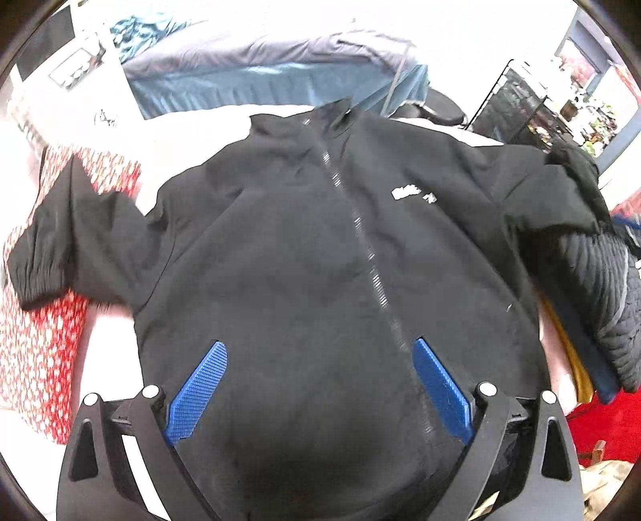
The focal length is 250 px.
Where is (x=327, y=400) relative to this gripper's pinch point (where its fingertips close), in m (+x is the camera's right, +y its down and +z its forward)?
(0.008, 0.091, 0.081)

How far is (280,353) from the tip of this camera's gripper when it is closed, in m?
0.119

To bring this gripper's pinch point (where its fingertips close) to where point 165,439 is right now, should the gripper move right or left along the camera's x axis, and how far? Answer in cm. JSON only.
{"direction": "left", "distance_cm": 4.4}

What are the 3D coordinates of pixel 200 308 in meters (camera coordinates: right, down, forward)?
(-0.129, 0.042, 0.243)

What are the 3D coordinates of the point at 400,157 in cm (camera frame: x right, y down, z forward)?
(13.5, -18.6, 36.2)

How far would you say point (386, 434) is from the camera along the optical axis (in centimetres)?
19.7

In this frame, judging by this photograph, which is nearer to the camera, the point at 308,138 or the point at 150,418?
the point at 150,418

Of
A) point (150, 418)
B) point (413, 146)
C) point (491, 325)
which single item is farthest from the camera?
point (413, 146)

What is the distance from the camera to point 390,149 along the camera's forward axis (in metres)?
0.365

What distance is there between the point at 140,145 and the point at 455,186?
61.3 centimetres

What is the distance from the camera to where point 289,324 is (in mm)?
248

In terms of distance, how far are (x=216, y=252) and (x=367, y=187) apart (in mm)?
230

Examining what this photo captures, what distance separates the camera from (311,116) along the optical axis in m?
0.381

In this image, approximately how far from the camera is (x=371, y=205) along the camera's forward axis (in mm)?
337

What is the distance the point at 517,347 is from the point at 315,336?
28.1cm

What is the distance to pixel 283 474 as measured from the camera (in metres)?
0.174

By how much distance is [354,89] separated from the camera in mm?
748

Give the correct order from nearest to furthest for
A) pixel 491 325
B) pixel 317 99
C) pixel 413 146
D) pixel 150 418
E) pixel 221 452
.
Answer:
pixel 150 418 → pixel 221 452 → pixel 491 325 → pixel 413 146 → pixel 317 99

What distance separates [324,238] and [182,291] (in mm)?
184

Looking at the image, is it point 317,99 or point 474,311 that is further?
point 317,99

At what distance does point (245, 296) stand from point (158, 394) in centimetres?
19.4

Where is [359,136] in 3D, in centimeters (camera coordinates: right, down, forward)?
(7.0, -22.8, 37.5)

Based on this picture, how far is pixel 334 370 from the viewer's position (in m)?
0.227

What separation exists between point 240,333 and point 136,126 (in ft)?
1.899

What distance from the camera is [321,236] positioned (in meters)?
0.307

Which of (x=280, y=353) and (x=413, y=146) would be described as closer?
(x=280, y=353)

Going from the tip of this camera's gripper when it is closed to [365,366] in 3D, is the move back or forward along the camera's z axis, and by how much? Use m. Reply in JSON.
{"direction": "forward", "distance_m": 0.101}
